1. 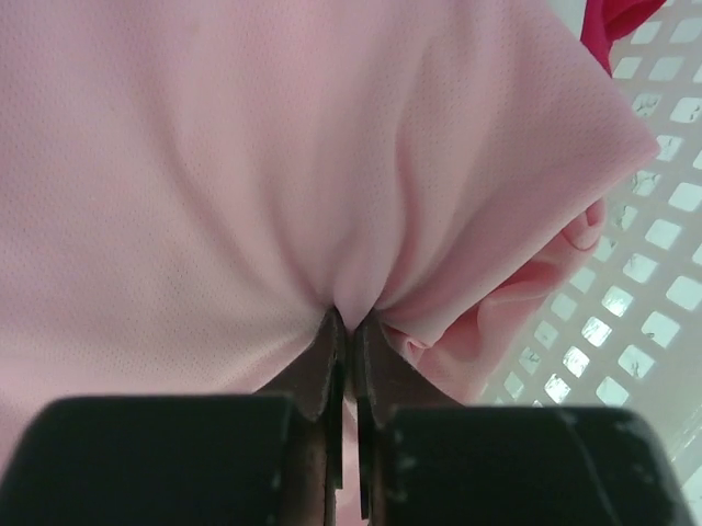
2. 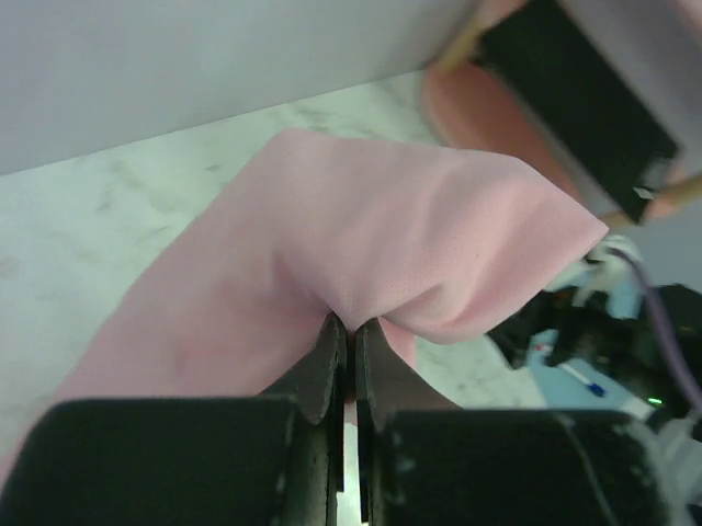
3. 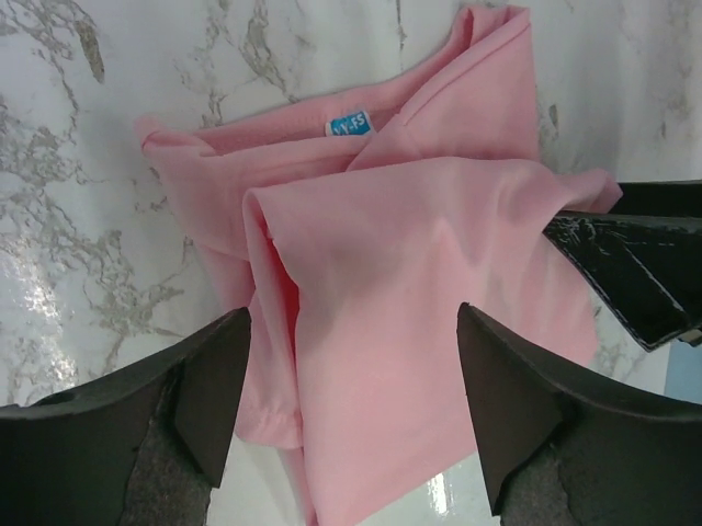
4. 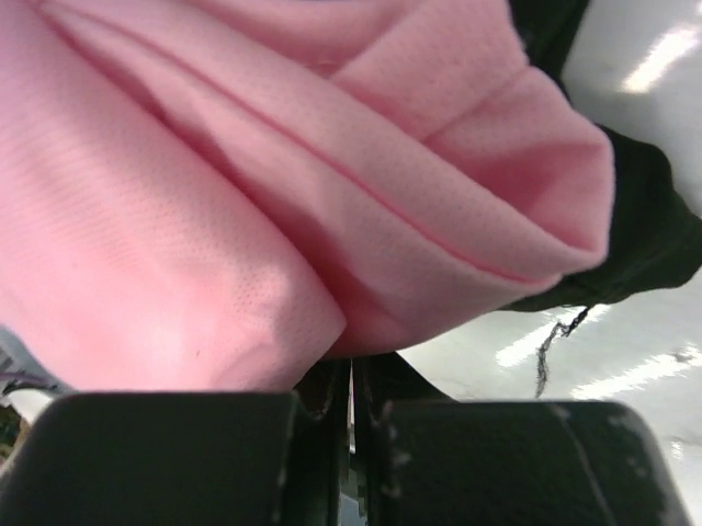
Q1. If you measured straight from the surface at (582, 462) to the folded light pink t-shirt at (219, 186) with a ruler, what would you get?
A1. 0.07 metres.

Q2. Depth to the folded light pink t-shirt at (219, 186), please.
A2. 0.08 metres.

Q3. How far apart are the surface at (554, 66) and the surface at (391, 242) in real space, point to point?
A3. 0.05 metres.

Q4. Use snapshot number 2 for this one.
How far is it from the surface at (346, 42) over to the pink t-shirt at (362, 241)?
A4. 0.52 metres.

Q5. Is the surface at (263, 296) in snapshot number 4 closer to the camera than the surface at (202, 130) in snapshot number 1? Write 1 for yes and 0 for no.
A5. 1

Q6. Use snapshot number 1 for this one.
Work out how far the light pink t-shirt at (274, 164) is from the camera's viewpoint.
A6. 0.11 metres.

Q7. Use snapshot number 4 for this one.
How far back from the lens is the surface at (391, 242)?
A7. 0.08 metres.

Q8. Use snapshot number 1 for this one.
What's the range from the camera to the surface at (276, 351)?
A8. 0.14 metres.

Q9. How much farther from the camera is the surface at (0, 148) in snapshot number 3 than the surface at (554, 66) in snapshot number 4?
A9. 0.06 metres.

